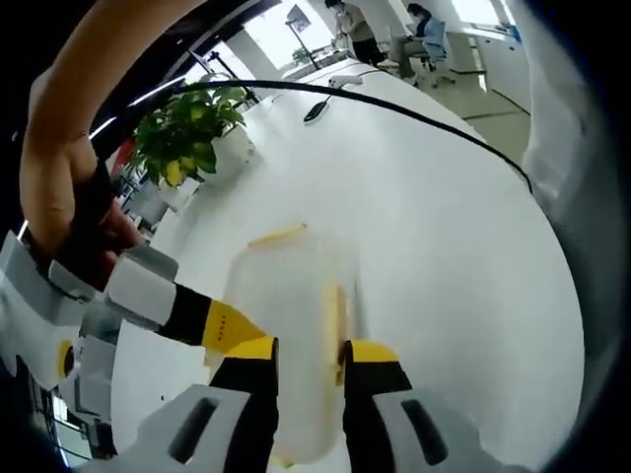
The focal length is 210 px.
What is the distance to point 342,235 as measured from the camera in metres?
0.242

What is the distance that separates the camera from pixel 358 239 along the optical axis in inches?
8.93

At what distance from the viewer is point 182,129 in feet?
1.191

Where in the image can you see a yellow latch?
(276, 236)

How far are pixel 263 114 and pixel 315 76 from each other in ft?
1.585

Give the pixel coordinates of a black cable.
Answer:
(424, 118)

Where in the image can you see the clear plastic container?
[291,296]

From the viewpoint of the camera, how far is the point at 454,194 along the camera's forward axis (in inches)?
7.49

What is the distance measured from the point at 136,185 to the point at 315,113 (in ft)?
15.433

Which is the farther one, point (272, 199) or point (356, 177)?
point (272, 199)

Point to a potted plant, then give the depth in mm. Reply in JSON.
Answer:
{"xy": [187, 133], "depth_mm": 377}

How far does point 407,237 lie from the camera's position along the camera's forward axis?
0.197 metres

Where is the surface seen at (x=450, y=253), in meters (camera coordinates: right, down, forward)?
(0.129, 0.009, 0.164)

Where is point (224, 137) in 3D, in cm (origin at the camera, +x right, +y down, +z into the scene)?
(-21.7, -26.5, 43.6)

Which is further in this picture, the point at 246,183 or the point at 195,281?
the point at 246,183

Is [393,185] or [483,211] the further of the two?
[393,185]

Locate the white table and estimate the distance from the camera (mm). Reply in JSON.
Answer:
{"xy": [444, 246], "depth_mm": 171}

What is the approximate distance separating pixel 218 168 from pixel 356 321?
0.510 meters

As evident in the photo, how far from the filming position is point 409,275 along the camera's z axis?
176mm

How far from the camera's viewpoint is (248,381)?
6.4 cm

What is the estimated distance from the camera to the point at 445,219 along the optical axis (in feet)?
0.602

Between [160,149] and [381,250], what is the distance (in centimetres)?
51.0
